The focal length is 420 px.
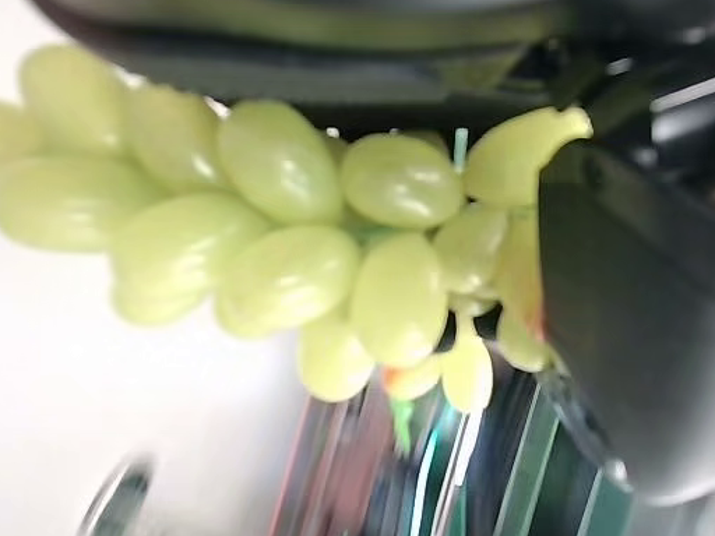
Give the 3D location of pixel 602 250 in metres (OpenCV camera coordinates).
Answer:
(0.039, -0.003, 0.065)

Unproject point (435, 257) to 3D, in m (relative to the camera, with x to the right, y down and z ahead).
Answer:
(0.020, -0.003, 0.104)

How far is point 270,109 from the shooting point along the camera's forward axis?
3.41 inches

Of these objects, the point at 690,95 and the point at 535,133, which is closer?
the point at 690,95

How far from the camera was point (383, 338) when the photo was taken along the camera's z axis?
10.2 centimetres

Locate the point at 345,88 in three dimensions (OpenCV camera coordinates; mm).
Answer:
(-2, -27, 63)

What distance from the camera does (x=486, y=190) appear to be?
100 millimetres

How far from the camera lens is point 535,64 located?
0.201 ft

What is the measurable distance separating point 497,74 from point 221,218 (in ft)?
0.228

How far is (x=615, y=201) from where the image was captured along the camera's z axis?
5.9 cm

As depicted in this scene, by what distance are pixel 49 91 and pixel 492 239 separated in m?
0.108

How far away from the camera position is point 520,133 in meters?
0.089

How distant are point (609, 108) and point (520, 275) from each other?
43 millimetres

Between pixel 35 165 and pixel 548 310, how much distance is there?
118 mm

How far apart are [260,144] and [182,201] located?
0.026 metres

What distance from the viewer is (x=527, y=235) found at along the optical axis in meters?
0.093

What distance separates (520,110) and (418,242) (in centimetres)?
3.8

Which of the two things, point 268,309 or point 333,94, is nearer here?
point 333,94

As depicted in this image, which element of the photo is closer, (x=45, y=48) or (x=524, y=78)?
(x=524, y=78)

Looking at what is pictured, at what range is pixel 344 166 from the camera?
0.100 m

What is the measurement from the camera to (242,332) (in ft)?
0.347
